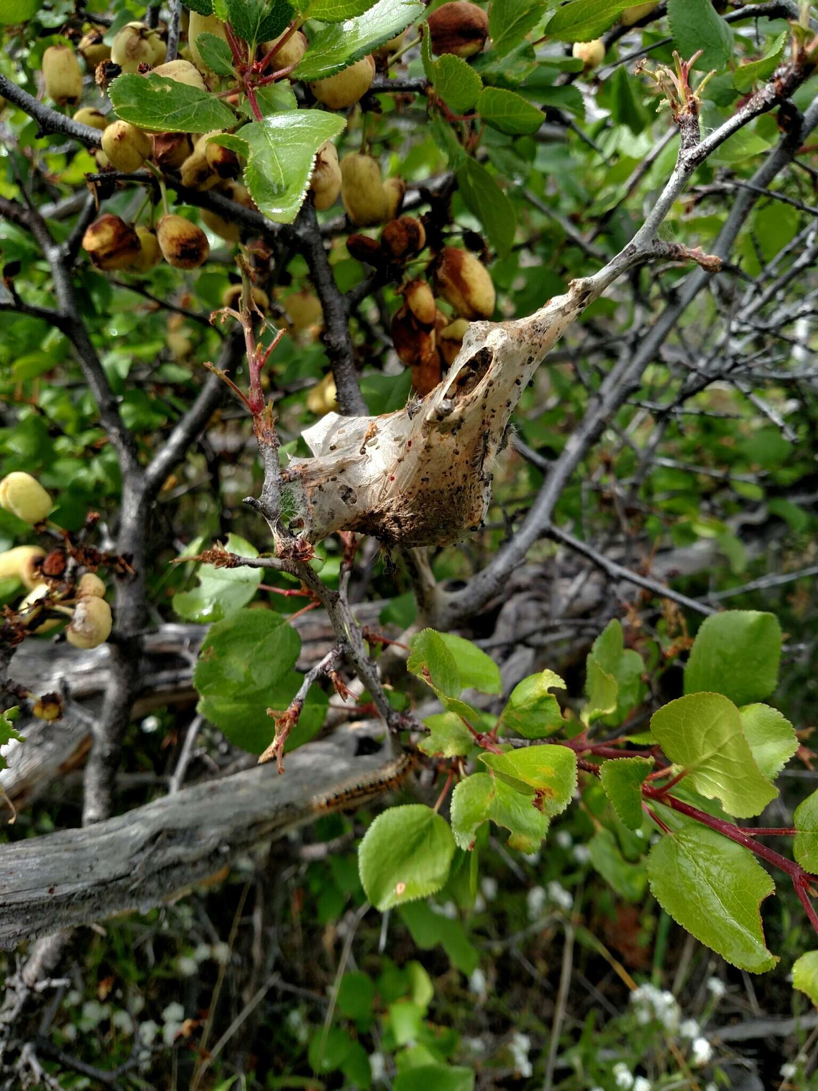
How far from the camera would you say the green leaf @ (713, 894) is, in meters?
Its depth is about 0.244 metres.
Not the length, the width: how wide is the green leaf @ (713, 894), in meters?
About 0.028 metres across.
